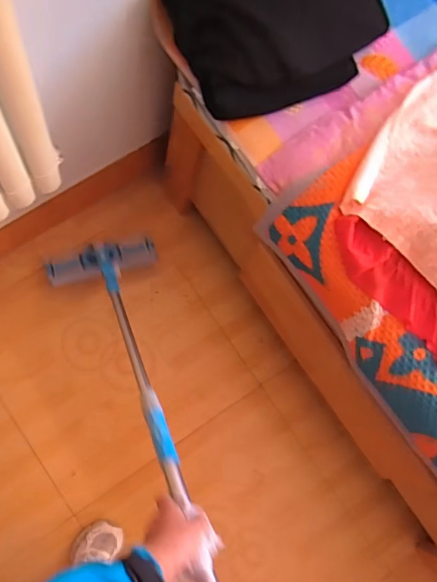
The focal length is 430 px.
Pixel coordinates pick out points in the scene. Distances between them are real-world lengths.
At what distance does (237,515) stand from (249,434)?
206 millimetres

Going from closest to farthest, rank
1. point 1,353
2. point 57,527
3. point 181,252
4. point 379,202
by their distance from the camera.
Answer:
1. point 379,202
2. point 57,527
3. point 1,353
4. point 181,252

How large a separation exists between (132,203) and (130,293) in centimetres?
25.9

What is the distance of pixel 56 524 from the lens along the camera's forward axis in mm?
954

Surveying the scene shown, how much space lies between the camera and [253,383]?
1178mm

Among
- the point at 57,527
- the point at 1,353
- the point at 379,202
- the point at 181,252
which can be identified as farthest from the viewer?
the point at 181,252

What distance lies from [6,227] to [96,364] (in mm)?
429

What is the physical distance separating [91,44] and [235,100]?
0.43m

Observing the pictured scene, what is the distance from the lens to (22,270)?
1.11 metres

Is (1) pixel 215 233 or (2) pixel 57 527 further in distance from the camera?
(1) pixel 215 233

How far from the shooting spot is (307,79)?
2.738ft

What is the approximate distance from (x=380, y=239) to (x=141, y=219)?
0.69 metres

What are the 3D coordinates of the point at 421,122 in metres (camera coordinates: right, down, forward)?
(0.325, -0.266, 0.824)

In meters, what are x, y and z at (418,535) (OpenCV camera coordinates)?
(0.512, 0.637, 1.100)

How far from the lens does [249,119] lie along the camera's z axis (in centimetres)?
83.4

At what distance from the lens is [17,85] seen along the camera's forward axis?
608 mm

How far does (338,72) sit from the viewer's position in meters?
0.85

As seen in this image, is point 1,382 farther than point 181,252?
No

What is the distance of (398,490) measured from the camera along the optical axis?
106.6 centimetres

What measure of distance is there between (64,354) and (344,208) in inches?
30.02

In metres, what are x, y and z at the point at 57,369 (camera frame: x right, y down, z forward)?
(-0.437, 0.213, 1.086)

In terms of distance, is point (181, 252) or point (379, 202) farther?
point (181, 252)

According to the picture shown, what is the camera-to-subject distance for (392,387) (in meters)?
0.79
